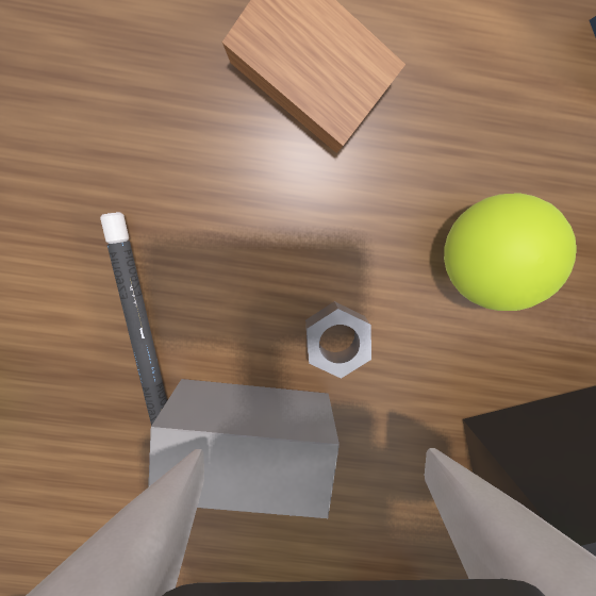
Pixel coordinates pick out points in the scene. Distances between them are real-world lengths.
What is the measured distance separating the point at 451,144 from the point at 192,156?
103 millimetres

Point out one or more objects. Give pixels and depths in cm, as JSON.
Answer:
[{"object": "pen", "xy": [134, 312], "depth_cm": 16.5}, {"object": "ball", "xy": [510, 251], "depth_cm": 13.0}, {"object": "nut", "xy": [347, 356], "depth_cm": 17.1}, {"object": "block", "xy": [250, 446], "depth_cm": 14.2}]

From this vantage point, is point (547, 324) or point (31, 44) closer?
point (31, 44)

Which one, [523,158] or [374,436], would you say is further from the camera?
[374,436]

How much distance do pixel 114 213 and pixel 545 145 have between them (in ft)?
0.57

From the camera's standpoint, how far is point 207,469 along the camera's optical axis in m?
0.14

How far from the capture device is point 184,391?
0.17m

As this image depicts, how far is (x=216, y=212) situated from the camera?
16.5 cm

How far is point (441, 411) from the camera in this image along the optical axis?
0.19 m

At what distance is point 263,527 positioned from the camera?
0.20 meters

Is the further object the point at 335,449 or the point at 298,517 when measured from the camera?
the point at 298,517

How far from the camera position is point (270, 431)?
146 mm

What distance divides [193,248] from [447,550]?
191mm

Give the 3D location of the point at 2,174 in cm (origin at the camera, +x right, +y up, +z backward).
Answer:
(-11.7, 4.9, -16.0)

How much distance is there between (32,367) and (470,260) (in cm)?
18.5

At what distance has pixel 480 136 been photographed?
16.1 centimetres

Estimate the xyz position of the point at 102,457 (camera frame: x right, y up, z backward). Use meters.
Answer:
(-0.090, -0.074, -0.188)

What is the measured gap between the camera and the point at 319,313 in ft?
0.56
